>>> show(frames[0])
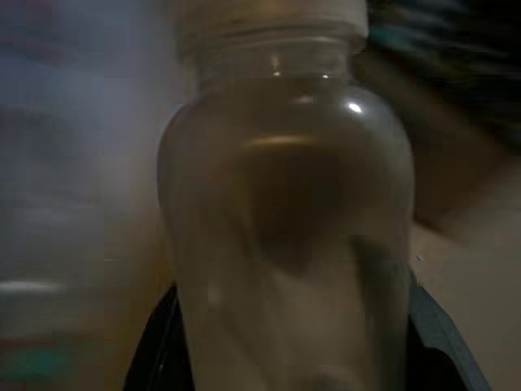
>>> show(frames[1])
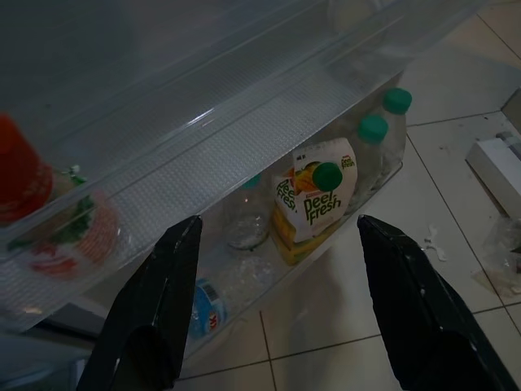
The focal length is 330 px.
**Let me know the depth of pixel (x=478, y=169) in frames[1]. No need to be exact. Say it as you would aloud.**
eighty-nine centimetres

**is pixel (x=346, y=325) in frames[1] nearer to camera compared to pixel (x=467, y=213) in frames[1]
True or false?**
true

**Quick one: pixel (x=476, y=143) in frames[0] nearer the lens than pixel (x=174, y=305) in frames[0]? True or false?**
false

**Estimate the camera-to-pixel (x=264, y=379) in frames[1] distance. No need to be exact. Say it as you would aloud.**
seventy centimetres

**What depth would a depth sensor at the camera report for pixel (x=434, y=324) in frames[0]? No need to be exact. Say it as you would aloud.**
seven centimetres

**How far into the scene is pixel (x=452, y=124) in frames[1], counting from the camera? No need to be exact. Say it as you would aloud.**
ninety-eight centimetres

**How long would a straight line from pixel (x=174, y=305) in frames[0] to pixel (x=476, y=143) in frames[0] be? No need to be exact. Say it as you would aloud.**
one hundred eight centimetres

